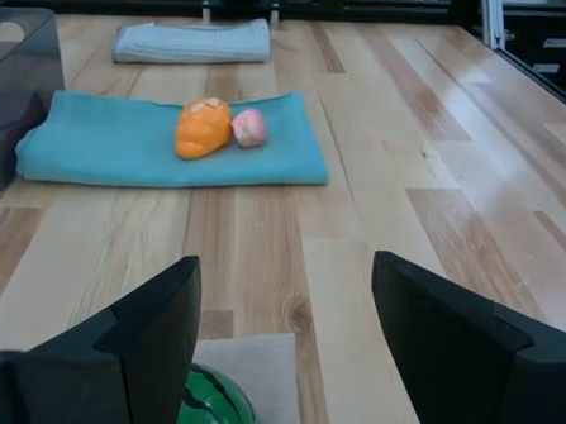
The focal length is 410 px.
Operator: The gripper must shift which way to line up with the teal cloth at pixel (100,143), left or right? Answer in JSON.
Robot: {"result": "left"}
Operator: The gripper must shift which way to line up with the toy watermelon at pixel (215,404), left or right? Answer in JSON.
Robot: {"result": "left"}
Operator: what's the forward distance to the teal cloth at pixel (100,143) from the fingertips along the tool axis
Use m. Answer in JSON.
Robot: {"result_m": 0.229}
